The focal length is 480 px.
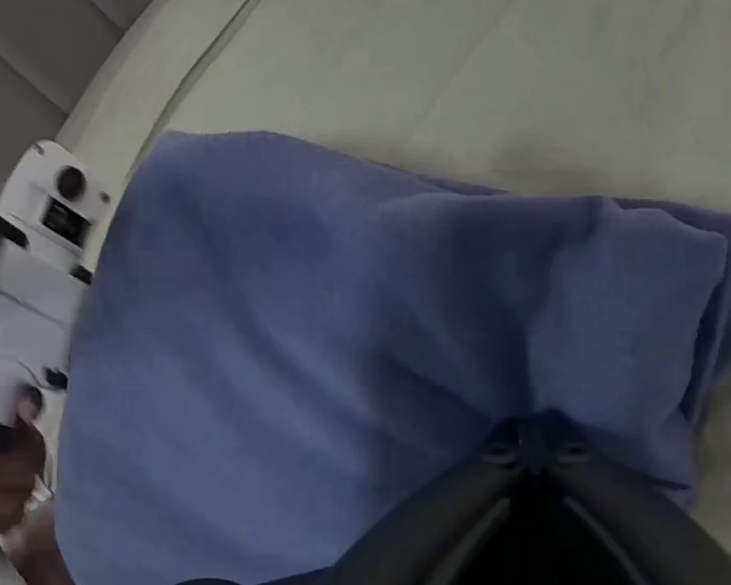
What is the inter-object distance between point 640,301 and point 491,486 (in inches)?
1.87

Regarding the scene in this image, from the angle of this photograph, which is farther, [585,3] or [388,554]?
[585,3]

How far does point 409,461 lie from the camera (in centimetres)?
11.7

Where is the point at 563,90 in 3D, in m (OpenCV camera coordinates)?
(0.060, -0.064, 0.132)

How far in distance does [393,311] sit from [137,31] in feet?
2.42

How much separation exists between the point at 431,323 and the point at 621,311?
1.76 inches

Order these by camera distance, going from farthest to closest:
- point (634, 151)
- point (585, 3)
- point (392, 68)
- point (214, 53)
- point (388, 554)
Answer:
point (214, 53) > point (392, 68) > point (585, 3) > point (634, 151) > point (388, 554)

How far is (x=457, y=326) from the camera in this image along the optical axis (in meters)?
0.11

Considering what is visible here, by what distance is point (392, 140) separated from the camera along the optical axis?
0.556 ft

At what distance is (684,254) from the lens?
82 mm

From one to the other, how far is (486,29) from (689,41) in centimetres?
8.0

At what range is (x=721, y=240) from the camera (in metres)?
0.08

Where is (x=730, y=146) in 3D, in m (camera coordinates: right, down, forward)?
(0.092, -0.037, 0.094)

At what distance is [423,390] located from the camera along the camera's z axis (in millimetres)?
119

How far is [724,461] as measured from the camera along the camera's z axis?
0.08 m

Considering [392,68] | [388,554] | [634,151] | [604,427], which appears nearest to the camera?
[388,554]

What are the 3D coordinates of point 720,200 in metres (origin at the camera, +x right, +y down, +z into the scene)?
(0.085, -0.021, 0.092)

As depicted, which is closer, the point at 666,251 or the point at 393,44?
the point at 666,251

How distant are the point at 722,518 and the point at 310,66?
0.812 ft

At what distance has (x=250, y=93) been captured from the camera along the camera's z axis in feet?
0.84

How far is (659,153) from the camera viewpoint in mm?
106

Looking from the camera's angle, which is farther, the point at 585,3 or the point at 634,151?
the point at 585,3

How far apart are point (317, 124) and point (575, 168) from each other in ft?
0.40
